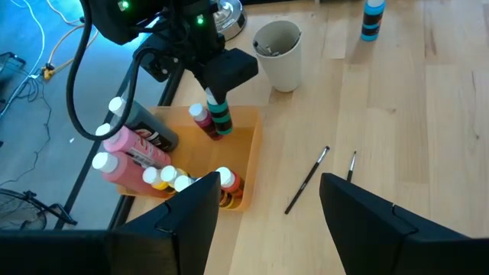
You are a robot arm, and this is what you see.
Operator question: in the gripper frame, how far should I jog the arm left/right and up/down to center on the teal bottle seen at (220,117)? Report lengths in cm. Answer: It's 6cm left and 5cm down in the gripper's frame.
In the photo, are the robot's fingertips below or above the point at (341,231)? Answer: In the photo, the robot's fingertips are above the point at (341,231).
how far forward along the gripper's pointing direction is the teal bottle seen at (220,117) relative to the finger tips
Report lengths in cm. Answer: 31cm along the approach axis.
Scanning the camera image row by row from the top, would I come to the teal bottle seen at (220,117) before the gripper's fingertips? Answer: Yes.
